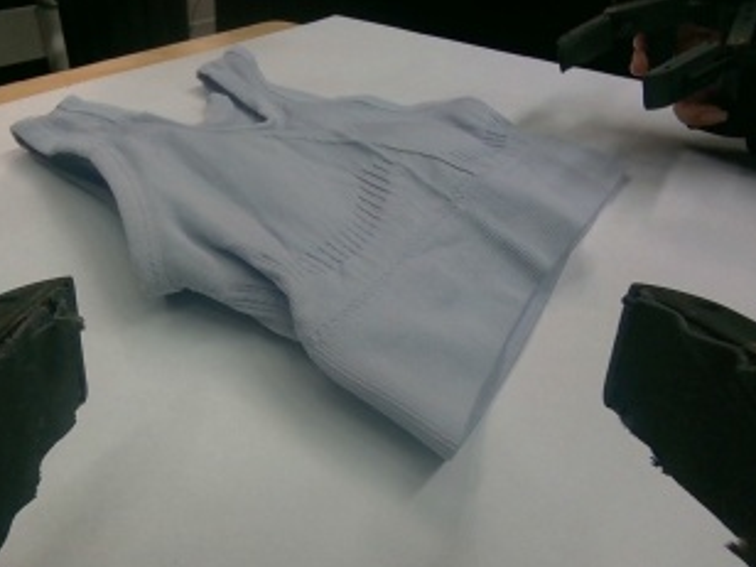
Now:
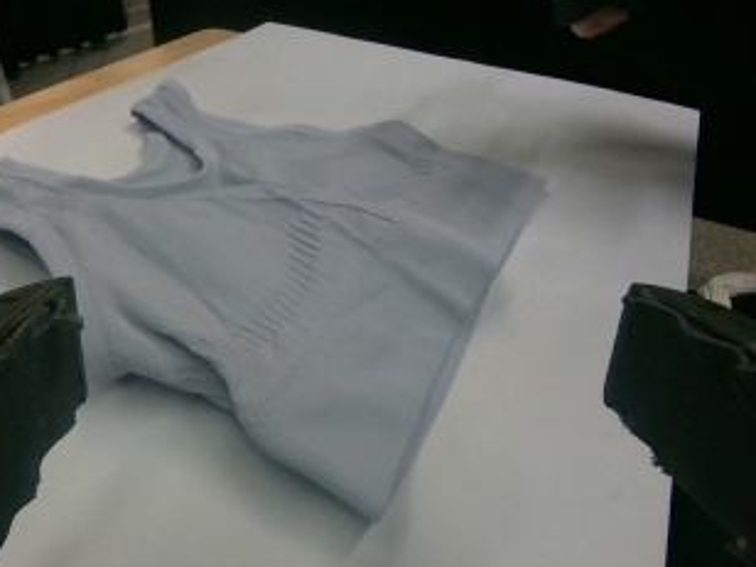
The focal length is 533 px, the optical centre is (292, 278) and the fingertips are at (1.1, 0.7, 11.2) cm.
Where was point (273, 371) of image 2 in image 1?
[339, 295]
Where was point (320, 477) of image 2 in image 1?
[388, 403]
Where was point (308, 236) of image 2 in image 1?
[378, 180]
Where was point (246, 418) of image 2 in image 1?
[308, 336]
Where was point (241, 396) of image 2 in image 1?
[304, 313]
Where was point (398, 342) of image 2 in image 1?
[473, 291]
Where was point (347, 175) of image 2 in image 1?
[415, 138]
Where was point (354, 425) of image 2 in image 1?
[426, 359]
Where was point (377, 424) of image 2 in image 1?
[450, 364]
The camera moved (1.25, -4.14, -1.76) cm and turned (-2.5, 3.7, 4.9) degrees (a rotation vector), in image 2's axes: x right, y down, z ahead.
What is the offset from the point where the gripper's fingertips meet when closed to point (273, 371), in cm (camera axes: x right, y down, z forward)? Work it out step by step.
In image 1: (339, 295)
Lens distortion: small
With the camera's turn undone = (339, 295) rotated by (2.5, -3.7, -4.9) degrees = (305, 269)
Shift in y = 269 - 371 = -102 px
Pixels from centre = 269 - 278 = -9 px
Depth = (focal length * move down - pixels from centre * move ahead) / shift = (533 * (-4.14) - (-9) * (-1.76)) / (-102) = (-2206.62 - 15.84) / (-102) = -2222.46 / (-102) = 21.8 cm
Right of the camera = (x - centre x) * depth / focal length = (273 - 292) * 21.8 / 533 = -0.8 cm
Down from the camera = (y - centre y) * depth / focal length = (371 - 278) * 21.8 / 533 = 3.8 cm
From the fingertips = (right, down, depth) - fingertips = (-0.8, 3.8, 21.8) - (1.1, 0.7, 11.2) = (-1.9, 3.1, 10.6) cm
Would closing now pinch that exact spot? no
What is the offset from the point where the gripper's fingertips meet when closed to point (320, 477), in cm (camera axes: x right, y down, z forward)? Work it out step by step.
In image 1: (388, 403)
Lens distortion: small
With the camera's turn undone = (388, 403) rotated by (2.5, -3.7, -4.9) degrees = (361, 371)
Shift in y = 371 - 477 = -106 px
Pixels from centre = 371 - 278 = 93 px
Depth = (focal length * move down - pixels from centre * move ahead) / shift = (533 * (-4.14) - 93 * (-1.76)) / (-106) = (-2206.62 - (-163.68)) / (-106) = -2042.94 / (-106) = 19.3 cm
Right of the camera = (x - centre x) * depth / focal length = (320 - 292) * 19.3 / 533 = 1.0 cm
Down from the camera = (y - centre y) * depth / focal length = (477 - 278) * 19.3 / 533 = 7.2 cm
From the fingertips = (right, down, depth) - fingertips = (1.0, 7.2, 19.3) - (1.1, 0.7, 11.2) = (-0.1, 6.5, 8.1) cm
Would closing now pinch that exact spot? no
